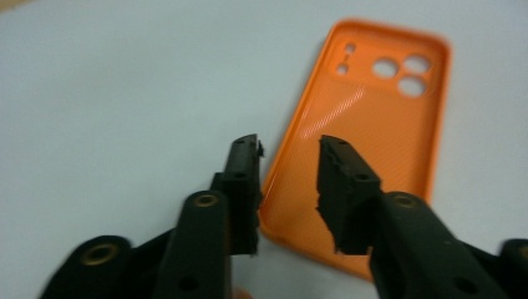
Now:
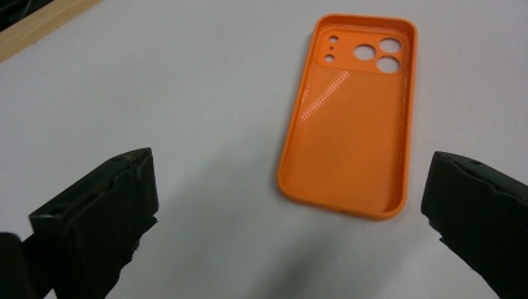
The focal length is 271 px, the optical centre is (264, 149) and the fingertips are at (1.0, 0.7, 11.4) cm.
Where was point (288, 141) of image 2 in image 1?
[277, 162]
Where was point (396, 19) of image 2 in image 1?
[428, 33]
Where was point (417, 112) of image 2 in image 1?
[443, 148]
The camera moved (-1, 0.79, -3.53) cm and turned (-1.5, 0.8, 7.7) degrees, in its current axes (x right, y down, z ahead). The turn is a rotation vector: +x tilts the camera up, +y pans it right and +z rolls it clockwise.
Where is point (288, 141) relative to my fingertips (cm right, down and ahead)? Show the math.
In image 1: (277, 162)
Lens distortion: small
Corrected for the turn = (277, 162) rotated by (1.5, -0.8, -7.7) degrees = (274, 153)
Parallax in x = 274 − 288 = -14 px
Pixels from centre = 274 − 264 = 10 px
Depth = (focal length × move right − pixels from centre × move ahead) / parallax = (271 × (-1) − 10 × (-3.53)) / (-14) = (-271 − (-35.3)) / (-14) = -235.7 / (-14) = 16.8 cm
Right of the camera = (x − centre x) × depth / focal length = (288 − 264) × 16.8 / 271 = 1.5 cm
Down from the camera = (y − centre y) × depth / focal length = (141 − 149) × 16.8 / 271 = -0.5 cm
Offset = (right, down, depth) − fingertips = (1.5, -0.5, 16.8) − (1.0, 0.7, 11.4) = (0.5, -1.2, 5.4) cm
Would the fingertips close on that exact spot? no
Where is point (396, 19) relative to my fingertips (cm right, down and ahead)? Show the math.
In image 1: (428, 33)
Lens distortion: small
Corrected for the turn = (428, 33) rotated by (1.5, -0.8, -7.7) degrees = (407, 5)
Parallax in y = 5 − 19 = -14 px
Pixels from centre = 5 − 149 = -144 px
Depth = (focal length × move down − pixels from centre × move ahead) / parallax = (271 × 0.79 − (-144) × (-3.53)) / (-14) = (214.09 − 508.32) / (-14) = -294.23 / (-14) = 21.0 cm
Right of the camera ≈ 10.4 cm
Down from the camera ≈ -10.2 cm
Offset = (right, down, depth) − fingertips = (10.4, -10.2, 21.0) − (1.0, 0.7, 11.4) = (9.4, -10.9, 9.6) cm
Would the fingertips close on that exact spot? no
